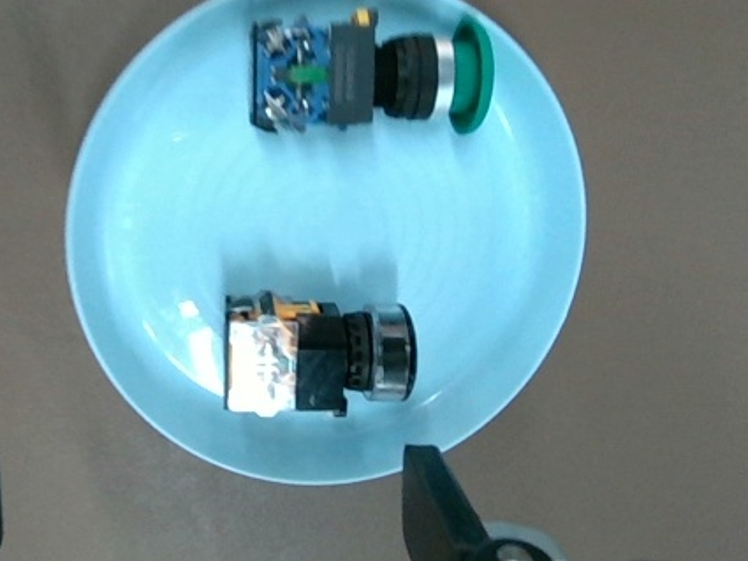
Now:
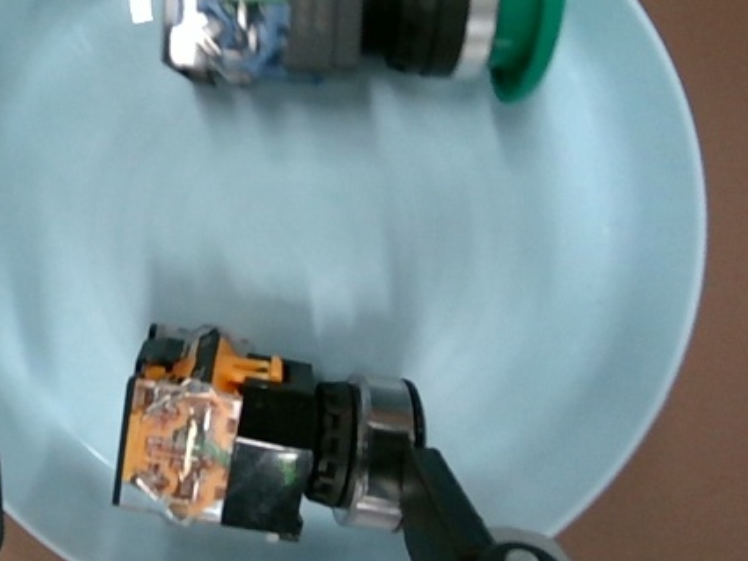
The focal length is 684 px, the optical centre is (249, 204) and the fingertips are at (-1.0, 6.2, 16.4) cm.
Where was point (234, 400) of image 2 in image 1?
[293, 326]
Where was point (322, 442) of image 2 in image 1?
[351, 354]
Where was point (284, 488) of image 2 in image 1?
[335, 380]
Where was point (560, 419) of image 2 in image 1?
[504, 332]
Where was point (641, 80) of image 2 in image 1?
[543, 118]
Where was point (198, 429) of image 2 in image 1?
[272, 348]
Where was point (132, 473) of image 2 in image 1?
[235, 380]
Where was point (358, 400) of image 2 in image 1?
[370, 322]
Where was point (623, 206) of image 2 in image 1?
[536, 196]
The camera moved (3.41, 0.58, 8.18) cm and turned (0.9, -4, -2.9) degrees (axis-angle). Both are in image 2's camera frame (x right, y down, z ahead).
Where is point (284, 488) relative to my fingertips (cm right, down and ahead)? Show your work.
In image 1: (335, 380)
Lens distortion: small
Corrected for the turn = (335, 380) rotated by (-0.9, 4, 2.9) degrees = (375, 399)
Shift in x = 375 - 284 = 91 px
Pixels from centre = 375 - 249 = 126 px
Depth = (focal length * move right - pixels from centre * move ahead) / shift = (684 * 3.41 - 126 * 8.18) / 91 = (2332.44 - 1030.68) / 91 = 1301.76 / 91 = 14.3 cm
Right of the camera = (x - centre x) * depth / focal length = (284 - 249) * 14.3 / 684 = 0.7 cm
Down from the camera = (y - centre y) * depth / focal length = (488 - 204) * 14.3 / 684 = 5.9 cm
From the fingertips = (right, down, depth) - fingertips = (0.7, 5.9, 14.3) - (-1.0, 6.2, 16.4) = (1.7, -0.3, -2.1) cm
Is that point where the fingertips would close? yes
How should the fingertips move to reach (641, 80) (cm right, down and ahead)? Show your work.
In image 1: (543, 118)
Lens distortion: small
Corrected for the turn = (543, 118) rotated by (-0.9, 4, 2.9) degrees = (605, 143)
Shift in y = 143 - 80 = 63 px
Pixels from centre = 143 - 204 = -61 px
Depth = (focal length * move down - pixels from centre * move ahead) / shift = (684 * 0.58 - (-61) * 8.18) / 63 = (396.72 - (-498.98)) / 63 = 895.7 / 63 = 14.2 cm
Right of the camera = (x - centre x) * depth / focal length = (641 - 249) * 14.2 / 684 = 8.1 cm
Down from the camera = (y - centre y) * depth / focal length = (80 - 204) * 14.2 / 684 = -2.6 cm
From the fingertips = (right, down, depth) - fingertips = (8.1, -2.6, 14.2) - (-1.0, 6.2, 16.4) = (9.1, -8.8, -2.2) cm
Is that point where the fingertips would close? no
